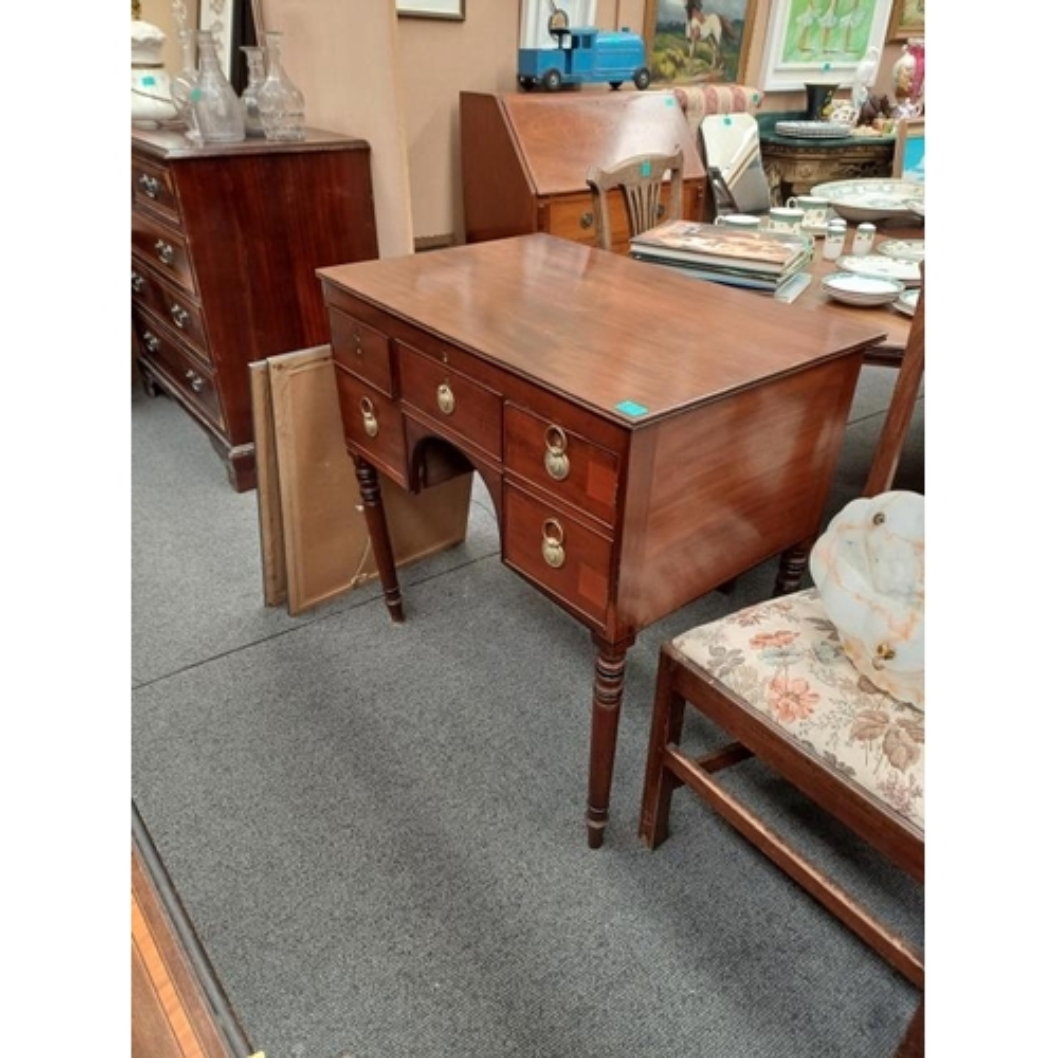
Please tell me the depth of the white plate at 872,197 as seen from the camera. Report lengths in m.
2.630 metres

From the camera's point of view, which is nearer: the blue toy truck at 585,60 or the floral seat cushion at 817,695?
the floral seat cushion

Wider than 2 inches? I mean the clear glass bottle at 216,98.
yes

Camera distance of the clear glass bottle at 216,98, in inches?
94.3 inches

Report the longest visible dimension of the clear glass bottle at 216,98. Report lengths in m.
0.249 metres

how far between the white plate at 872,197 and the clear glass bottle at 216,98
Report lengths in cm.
151.4 centimetres

